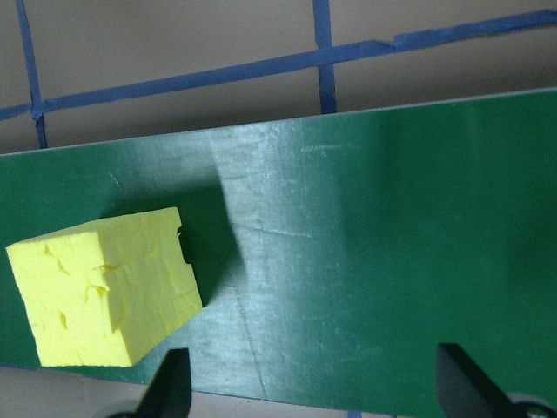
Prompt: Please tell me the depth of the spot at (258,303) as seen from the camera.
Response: It's 0.217 m away.

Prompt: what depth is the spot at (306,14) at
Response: It's roughly 0.247 m from the lens.

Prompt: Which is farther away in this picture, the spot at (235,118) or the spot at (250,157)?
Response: The spot at (235,118) is further.

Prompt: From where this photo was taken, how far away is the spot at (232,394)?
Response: The spot at (232,394) sits about 0.230 m away.

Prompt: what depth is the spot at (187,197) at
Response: Estimated at 0.220 m.

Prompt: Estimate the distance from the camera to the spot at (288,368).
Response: 0.216 m.

